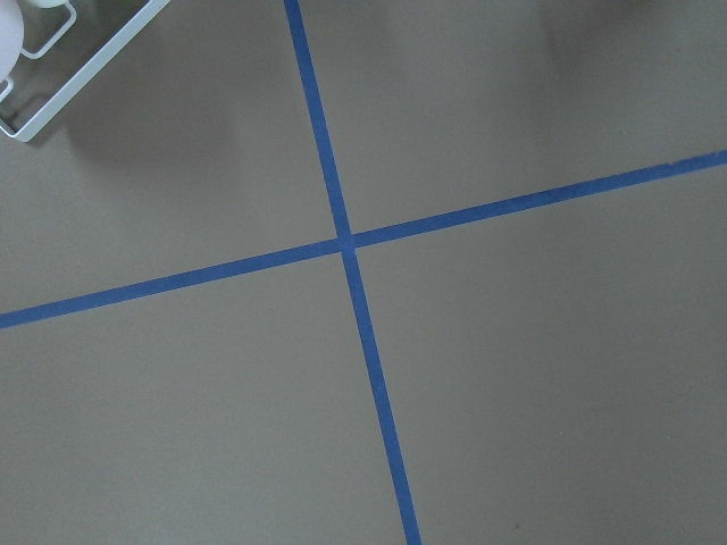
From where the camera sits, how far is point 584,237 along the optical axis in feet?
1.213

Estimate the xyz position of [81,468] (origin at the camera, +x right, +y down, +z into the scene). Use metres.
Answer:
(-0.200, 0.136, 0.372)

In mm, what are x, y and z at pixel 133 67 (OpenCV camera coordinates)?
(-163, -147, 373)

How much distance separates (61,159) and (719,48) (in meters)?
0.471

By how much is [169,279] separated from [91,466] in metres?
0.143

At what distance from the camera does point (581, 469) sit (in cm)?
36.9

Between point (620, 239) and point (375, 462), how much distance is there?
9.15 inches

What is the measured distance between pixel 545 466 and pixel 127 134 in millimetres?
375

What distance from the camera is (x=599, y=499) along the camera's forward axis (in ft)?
1.208

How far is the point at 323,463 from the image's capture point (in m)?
0.370

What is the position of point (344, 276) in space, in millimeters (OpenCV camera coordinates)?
(-14, 1, 371)

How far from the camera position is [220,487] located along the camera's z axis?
1.217 feet

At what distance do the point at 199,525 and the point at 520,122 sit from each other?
1.188 feet

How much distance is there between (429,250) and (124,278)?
0.216 meters

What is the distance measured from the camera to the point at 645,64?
1.214ft

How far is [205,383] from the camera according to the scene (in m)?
0.371

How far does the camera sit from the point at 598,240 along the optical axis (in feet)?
1.213

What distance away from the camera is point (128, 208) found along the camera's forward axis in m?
0.373
